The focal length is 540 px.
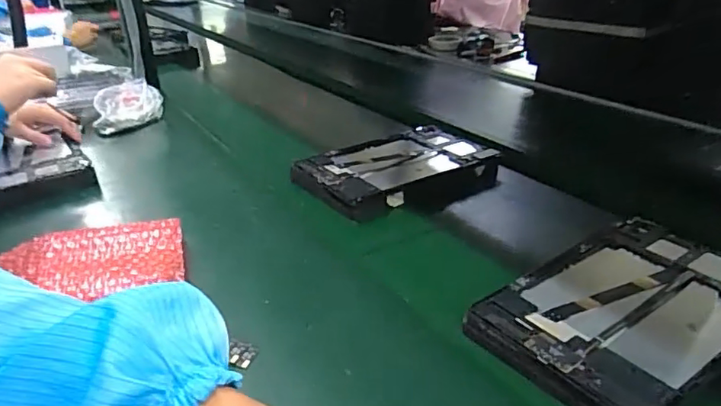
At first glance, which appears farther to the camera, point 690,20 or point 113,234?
point 690,20

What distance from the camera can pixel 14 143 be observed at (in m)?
0.799

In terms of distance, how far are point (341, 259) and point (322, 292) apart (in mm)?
57

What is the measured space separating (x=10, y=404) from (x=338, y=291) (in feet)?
0.918

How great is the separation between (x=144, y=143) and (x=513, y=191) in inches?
23.66

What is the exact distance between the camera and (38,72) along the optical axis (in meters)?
0.654

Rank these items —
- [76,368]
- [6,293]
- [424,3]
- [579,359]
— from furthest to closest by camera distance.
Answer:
[424,3] → [579,359] → [6,293] → [76,368]

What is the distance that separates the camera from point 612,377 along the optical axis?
357mm

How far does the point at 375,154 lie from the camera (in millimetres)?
727

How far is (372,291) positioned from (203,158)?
0.442m

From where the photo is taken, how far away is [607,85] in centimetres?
99.5

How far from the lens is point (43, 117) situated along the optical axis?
2.594 ft

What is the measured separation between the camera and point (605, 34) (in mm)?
973

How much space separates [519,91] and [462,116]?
0.168 metres

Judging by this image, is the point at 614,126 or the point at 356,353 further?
the point at 614,126

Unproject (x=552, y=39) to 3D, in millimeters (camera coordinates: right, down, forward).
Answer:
(370, -314, 1040)

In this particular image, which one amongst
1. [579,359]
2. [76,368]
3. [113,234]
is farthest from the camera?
[113,234]

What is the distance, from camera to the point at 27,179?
2.225 feet

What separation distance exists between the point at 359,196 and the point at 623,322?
30.6 cm

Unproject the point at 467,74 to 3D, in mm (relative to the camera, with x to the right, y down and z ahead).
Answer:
(240, -287, 1210)

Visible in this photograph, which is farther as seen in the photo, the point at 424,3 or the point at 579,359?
the point at 424,3

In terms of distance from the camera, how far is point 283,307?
46.6 cm

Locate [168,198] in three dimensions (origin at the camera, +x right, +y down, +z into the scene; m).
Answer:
(-0.252, -0.005, 0.702)
